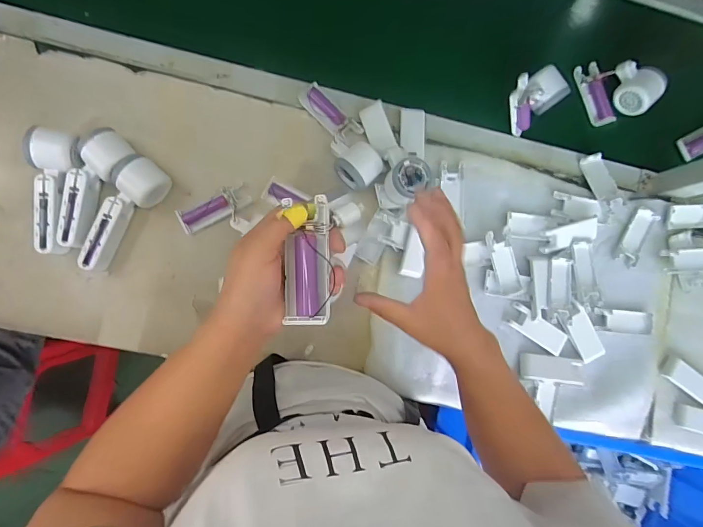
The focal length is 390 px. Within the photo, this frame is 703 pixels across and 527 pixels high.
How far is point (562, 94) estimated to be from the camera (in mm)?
602

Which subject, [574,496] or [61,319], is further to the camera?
[61,319]

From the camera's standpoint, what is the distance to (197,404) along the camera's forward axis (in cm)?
30.4

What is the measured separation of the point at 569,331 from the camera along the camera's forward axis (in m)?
0.615

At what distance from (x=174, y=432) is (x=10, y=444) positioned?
2.562ft

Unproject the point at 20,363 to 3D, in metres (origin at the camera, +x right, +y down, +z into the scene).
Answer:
(-0.594, 0.180, 0.693)

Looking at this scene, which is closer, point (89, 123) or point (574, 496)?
point (574, 496)

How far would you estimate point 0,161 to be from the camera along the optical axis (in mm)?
542

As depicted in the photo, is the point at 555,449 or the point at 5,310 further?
the point at 5,310

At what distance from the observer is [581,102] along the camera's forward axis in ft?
2.182

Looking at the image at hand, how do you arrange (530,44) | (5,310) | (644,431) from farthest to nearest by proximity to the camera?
(530,44) > (644,431) > (5,310)

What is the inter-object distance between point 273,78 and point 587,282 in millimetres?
587

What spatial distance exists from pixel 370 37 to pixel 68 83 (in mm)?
737

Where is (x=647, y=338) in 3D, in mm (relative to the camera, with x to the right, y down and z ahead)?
(483, 123, 634)

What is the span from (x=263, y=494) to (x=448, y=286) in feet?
0.675

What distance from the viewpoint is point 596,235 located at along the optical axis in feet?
2.064

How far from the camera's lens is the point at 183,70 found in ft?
1.894

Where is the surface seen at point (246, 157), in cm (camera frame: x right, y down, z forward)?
(-15.7, -16.0, 58.5)

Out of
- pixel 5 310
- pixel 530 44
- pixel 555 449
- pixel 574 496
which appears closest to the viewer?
pixel 574 496

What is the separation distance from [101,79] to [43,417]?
0.745m

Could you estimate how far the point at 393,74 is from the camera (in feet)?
3.405

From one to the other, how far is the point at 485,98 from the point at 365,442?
0.861 metres

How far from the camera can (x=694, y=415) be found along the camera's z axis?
2.099 feet
